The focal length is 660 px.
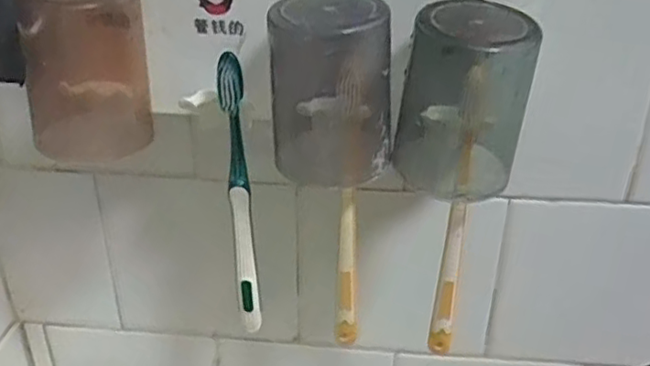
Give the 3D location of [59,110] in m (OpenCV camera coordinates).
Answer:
(-0.137, -0.038, 0.339)

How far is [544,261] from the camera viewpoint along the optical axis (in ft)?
1.639

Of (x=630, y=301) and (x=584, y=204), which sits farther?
(x=630, y=301)

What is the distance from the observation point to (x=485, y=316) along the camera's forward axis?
52.8 centimetres

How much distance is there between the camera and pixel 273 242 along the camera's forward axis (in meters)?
0.512

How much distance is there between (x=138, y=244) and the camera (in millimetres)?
521

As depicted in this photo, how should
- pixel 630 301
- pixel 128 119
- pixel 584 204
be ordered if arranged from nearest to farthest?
1. pixel 128 119
2. pixel 584 204
3. pixel 630 301

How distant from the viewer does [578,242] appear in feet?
1.590

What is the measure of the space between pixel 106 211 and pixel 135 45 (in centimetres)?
20.2

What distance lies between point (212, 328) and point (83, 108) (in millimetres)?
267

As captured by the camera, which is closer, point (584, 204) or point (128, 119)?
point (128, 119)

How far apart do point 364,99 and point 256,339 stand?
295 mm

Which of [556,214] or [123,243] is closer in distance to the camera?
[556,214]

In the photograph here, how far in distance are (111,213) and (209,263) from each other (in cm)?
8.6

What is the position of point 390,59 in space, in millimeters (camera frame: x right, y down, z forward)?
(32, -60, 321)

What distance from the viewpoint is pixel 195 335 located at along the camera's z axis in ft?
1.831

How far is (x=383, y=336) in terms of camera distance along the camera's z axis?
541mm

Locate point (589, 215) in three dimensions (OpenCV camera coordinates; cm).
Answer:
(18.8, 2.3, 46.6)

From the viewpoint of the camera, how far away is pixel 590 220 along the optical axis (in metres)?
0.471

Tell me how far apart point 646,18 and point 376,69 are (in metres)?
0.205

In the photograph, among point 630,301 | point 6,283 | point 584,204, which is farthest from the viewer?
point 6,283

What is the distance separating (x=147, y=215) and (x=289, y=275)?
121 millimetres

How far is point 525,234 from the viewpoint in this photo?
1.597ft
